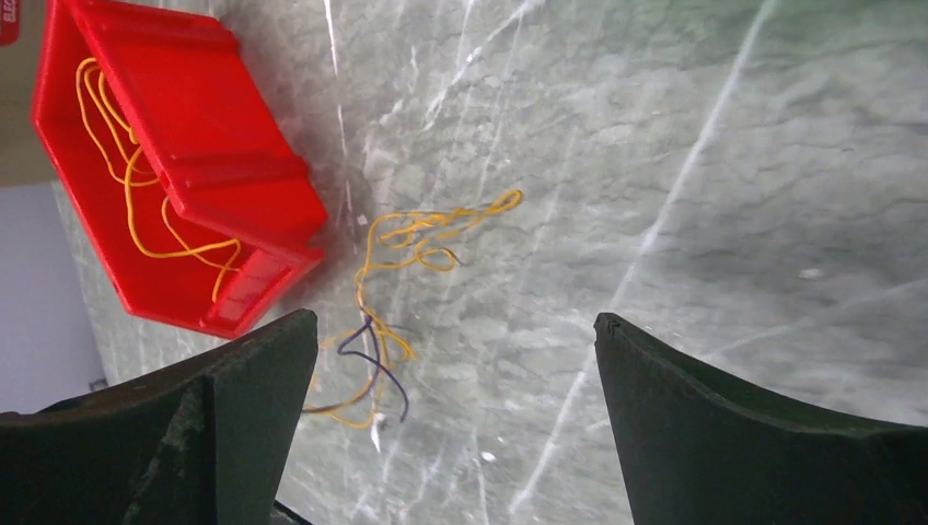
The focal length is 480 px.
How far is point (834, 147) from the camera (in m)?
0.138
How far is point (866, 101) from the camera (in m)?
0.132
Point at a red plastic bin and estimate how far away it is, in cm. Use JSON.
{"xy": [233, 175], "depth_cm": 23.0}
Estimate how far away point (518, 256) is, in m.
0.209
